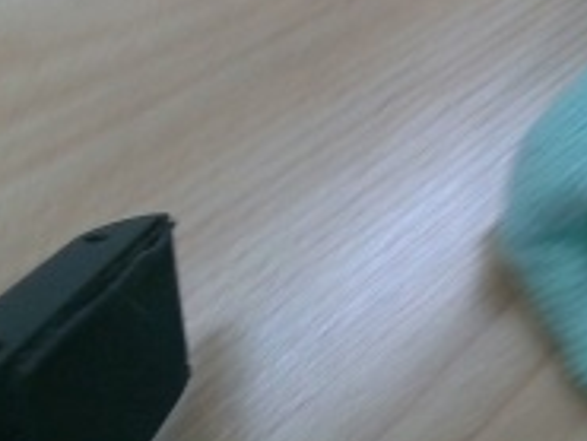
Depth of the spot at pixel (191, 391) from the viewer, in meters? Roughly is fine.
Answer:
0.12 meters or so.
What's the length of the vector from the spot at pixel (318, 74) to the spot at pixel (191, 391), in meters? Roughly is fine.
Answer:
Straight line: 0.07 meters.
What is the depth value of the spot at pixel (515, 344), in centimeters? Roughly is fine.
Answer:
It's about 11 centimeters away.
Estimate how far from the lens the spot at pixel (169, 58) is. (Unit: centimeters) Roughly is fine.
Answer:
Looks like 14 centimeters.
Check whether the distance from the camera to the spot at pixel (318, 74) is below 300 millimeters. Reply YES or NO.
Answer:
YES
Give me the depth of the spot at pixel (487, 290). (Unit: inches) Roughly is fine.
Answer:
Somewhere near 5 inches.
